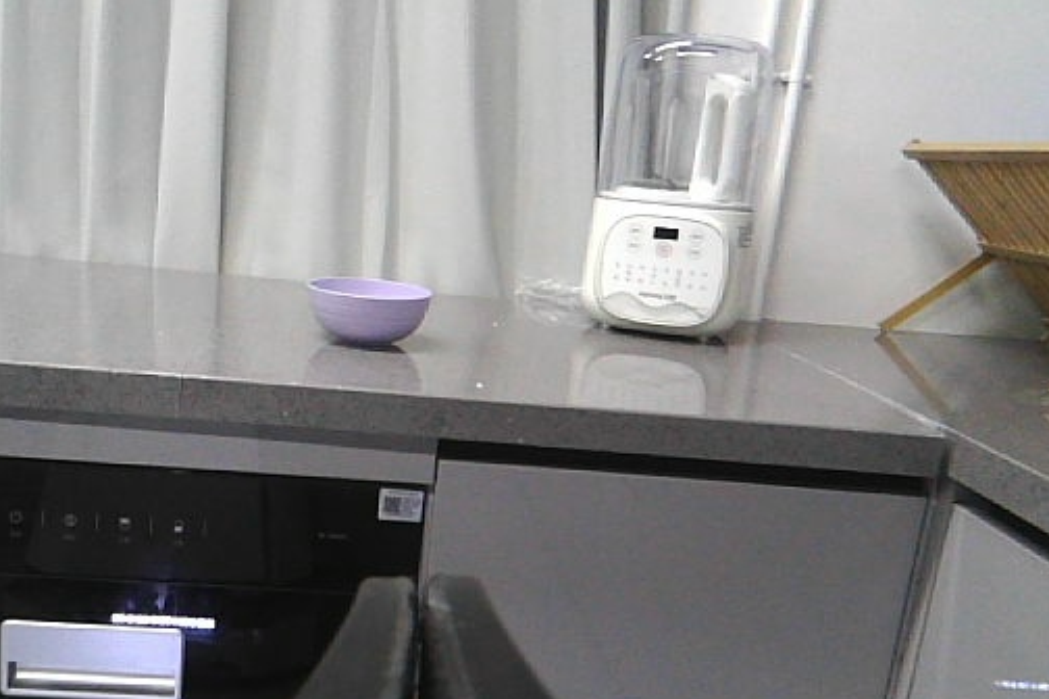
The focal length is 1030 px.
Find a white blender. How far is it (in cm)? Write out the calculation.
Location: (671, 215)
Edge pixels: (599, 172), (752, 192)
Apparent span = sqrt((752 - 599)**2 + (192 - 172)**2) = 154 px
True span ~ 18.7 cm
Depth = focal length * true span / apparent span = 1030 * 18.7 / 154 = 125.1 cm
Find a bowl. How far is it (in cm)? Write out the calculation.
Location: (367, 313)
Edge pixels: (315, 311), (425, 311)
Apparent span = 425 - 315 = 110 px
True span ~ 11.4 cm
Depth = focal length * true span / apparent span = 1030 * 11.4 / 110 = 106.7 cm
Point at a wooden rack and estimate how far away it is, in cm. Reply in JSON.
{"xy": [1022, 194], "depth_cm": 114.2}
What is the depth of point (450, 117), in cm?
137.4
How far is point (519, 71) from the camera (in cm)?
138.0
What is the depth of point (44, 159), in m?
1.48
